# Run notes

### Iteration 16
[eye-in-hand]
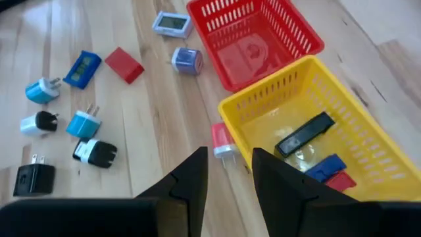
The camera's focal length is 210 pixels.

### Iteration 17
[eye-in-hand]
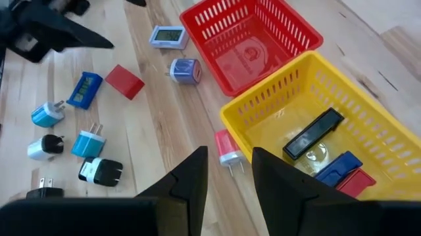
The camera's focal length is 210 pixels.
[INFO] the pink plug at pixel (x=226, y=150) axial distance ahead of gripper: 105 mm
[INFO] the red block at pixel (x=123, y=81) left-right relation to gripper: Left
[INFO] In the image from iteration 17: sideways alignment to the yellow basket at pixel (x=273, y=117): 63 mm to the right
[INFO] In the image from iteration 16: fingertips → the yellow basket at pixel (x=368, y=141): 159 mm
